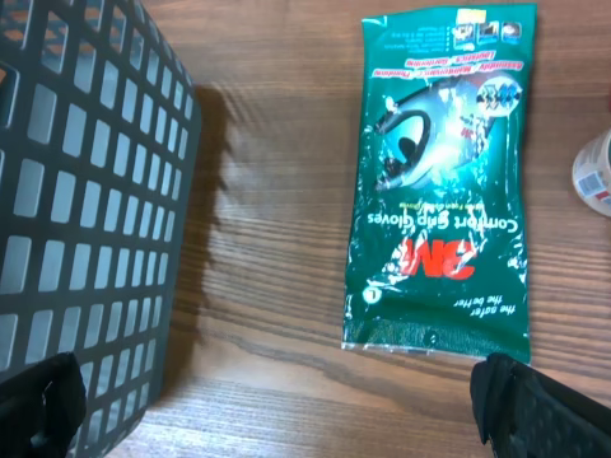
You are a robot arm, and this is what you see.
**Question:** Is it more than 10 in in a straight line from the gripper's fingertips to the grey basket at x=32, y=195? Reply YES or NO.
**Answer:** NO.

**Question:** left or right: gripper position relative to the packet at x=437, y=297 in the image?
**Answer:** Left.

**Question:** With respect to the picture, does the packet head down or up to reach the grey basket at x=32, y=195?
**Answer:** Up.

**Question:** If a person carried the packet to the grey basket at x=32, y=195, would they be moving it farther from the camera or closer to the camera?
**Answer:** Closer.

